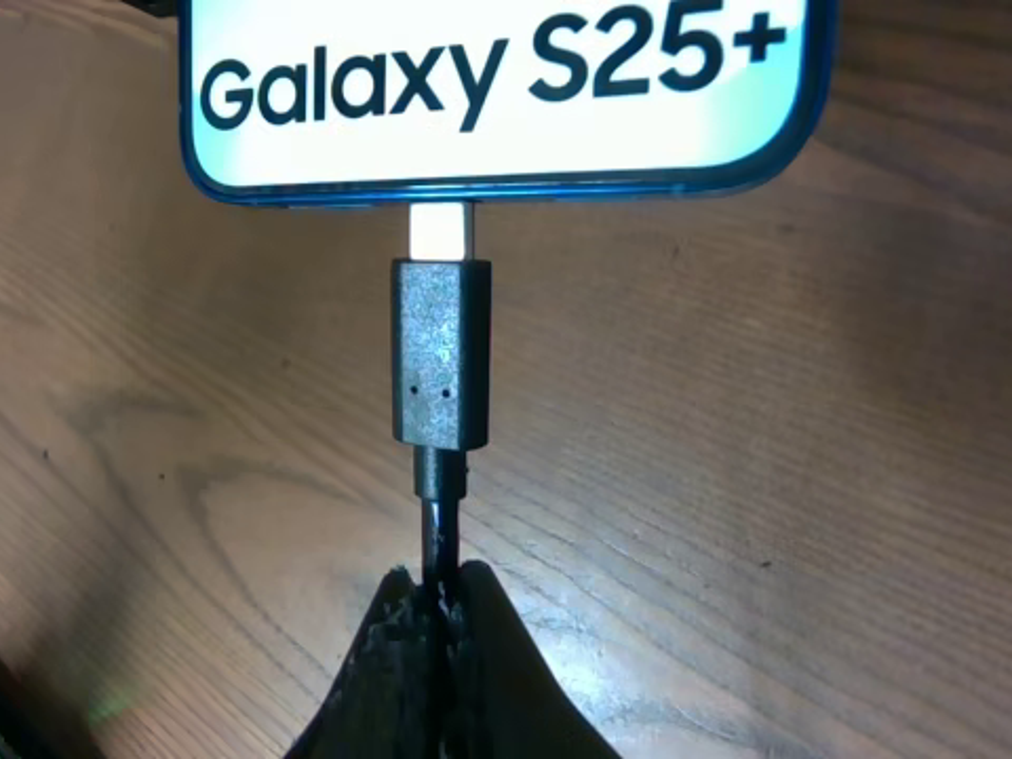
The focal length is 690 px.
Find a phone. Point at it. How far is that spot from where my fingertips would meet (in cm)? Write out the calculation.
Where the fingertips would meet: at (417, 628), depth ≈ 9.5 cm
Phone: at (367, 102), depth ≈ 8.3 cm
Ahead = object depth - fingertip depth = 8.3 - 9.5 = -1.2 cm
Right of the fingertips ≈ -0.6 cm
Down from the fingertips ≈ -6.8 cm
Straight-line distance = sqrt(ahead^2 + right^2 + down^2) = sqrt((-1.2)^2 + (-0.6)^2 + (-6.8)^2) = 6.9 cm
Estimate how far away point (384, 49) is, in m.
0.082
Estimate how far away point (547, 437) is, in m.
0.274
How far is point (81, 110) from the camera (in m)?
0.434
